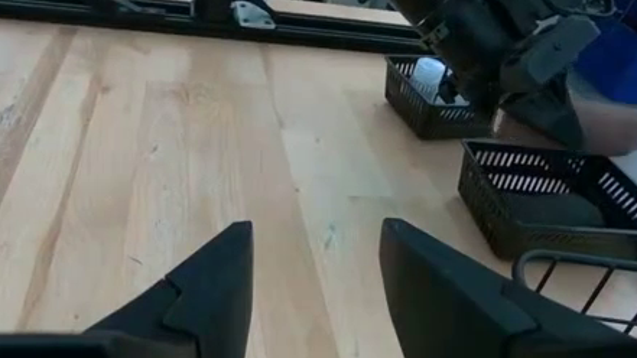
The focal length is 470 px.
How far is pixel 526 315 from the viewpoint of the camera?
0.218 feet

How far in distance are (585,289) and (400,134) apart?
0.733ft

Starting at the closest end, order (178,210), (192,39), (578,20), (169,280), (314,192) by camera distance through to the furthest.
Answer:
1. (169,280)
2. (578,20)
3. (178,210)
4. (314,192)
5. (192,39)

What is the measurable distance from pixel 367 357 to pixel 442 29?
24.8cm

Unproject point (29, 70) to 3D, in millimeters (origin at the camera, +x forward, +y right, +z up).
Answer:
(467, -310, 117)

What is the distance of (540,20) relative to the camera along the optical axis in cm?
37.8

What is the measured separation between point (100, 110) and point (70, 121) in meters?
0.033

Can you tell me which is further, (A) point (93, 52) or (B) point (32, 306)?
(A) point (93, 52)

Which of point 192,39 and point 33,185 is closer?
point 33,185

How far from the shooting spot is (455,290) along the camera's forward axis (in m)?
0.073

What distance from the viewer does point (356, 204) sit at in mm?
424

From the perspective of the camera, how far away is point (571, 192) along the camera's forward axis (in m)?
0.487

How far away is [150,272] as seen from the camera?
31.6 centimetres

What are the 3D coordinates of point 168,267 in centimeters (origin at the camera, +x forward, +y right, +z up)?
(32.3, -10.6, -6.3)

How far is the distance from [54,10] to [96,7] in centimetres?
5.2

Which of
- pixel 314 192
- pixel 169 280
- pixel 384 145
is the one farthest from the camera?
pixel 384 145

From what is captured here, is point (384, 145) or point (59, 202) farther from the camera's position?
point (384, 145)

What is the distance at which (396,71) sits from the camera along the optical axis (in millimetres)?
545

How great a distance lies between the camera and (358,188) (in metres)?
0.441

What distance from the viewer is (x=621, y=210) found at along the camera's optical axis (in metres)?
0.452

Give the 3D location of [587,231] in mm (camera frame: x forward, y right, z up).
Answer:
(381, 203, -40)

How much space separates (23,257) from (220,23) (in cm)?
41.4

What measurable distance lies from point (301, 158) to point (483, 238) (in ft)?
0.583
